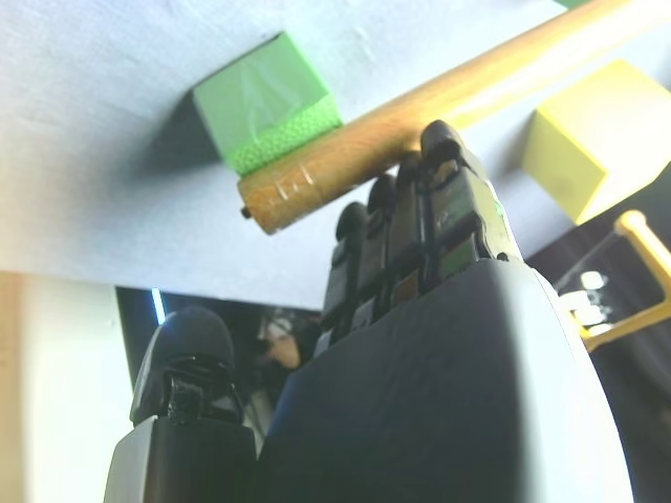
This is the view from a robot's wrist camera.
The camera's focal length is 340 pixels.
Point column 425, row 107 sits 15.5 cm from the camera.
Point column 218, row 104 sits 16.5 cm from the camera.
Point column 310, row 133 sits 16.1 cm from the camera.
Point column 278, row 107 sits 15.5 cm from the camera.
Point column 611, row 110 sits 33.8 cm from the camera.
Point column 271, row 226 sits 16.3 cm from the camera.
